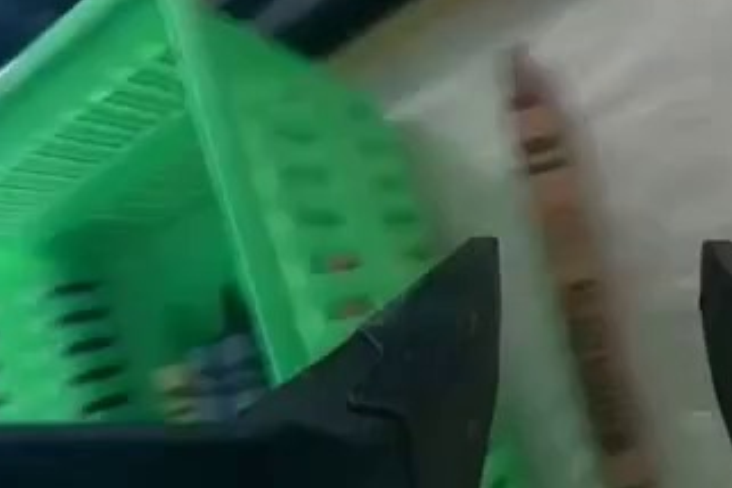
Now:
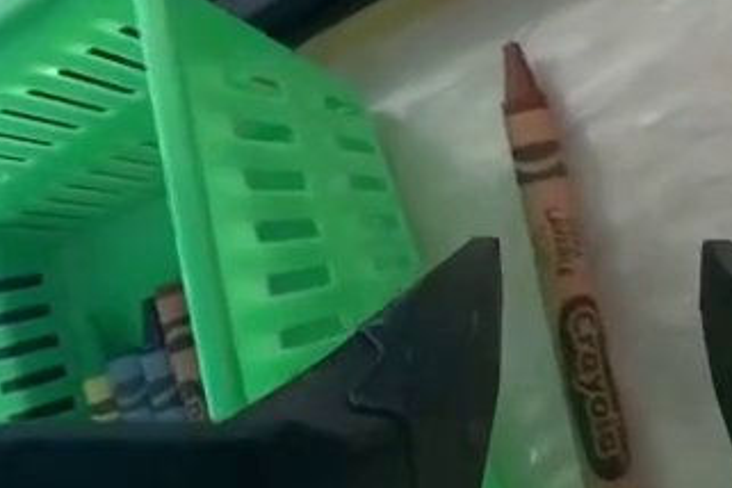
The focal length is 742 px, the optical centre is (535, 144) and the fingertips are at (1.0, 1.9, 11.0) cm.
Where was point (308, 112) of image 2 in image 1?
[332, 124]
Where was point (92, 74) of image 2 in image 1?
[137, 95]
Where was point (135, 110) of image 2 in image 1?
[178, 126]
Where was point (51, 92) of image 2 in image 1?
[101, 114]
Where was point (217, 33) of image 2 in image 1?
[247, 52]
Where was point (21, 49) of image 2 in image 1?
[69, 70]
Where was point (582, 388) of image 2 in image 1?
[589, 372]
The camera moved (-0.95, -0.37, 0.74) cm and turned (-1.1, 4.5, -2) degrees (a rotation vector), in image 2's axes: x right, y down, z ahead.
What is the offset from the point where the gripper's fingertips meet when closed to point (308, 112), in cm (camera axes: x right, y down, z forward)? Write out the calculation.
In image 1: (332, 124)
Lens distortion: small
With the camera's turn undone = (332, 124) rotated by (1.1, -4.5, 2) degrees = (269, 101)
Disparity in x = 269 - 308 = -39 px
Pixels from centre = 269 - 535 = -266 px
Depth = (focal length * move right - pixels from centre * move ahead) / disparity = (742 * (-0.95) - (-266) * 0.74) / (-39) = (-704.9 - (-196.84)) / (-39) = -508.06 / (-39) = 13.0 cm
Right of the camera = (x - centre x) * depth / focal length = (308 - 535) * 13.0 / 742 = -4.0 cm
Down from the camera = (y - centre y) * depth / focal length = (112 - 144) * 13.0 / 742 = -0.6 cm
From the fingertips = (right, down, depth) - fingertips = (-4.0, -0.6, 13.0) - (1.0, 1.9, 11.0) = (-5.0, -2.5, 2.0) cm
If I closed now, would that point be between the fingertips? no
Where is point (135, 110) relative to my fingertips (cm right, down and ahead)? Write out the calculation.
In image 1: (178, 126)
Lens distortion: small
With the camera's turn undone = (178, 126) rotated by (1.1, -4.5, 2) degrees = (104, 97)
Disparity in x = 104 - 135 = -31 px
Pixels from centre = 104 - 535 = -431 px
Depth = (focal length * move right - pixels from centre * move ahead) / disparity = (742 * (-0.95) - (-431) * 0.74) / (-31) = (-704.9 - (-318.94)) / (-31) = -385.96 / (-31) = 12.5 cm
Right of the camera = (x - centre x) * depth / focal length = (135 - 535) * 12.5 / 742 = -6.7 cm
Down from the camera = (y - centre y) * depth / focal length = (110 - 144) * 12.5 / 742 = -0.6 cm
From the fingertips = (right, down, depth) - fingertips = (-6.7, -0.6, 12.5) - (1.0, 1.9, 11.0) = (-7.7, -2.5, 1.5) cm
If I closed now, would that point be between the fingertips? no
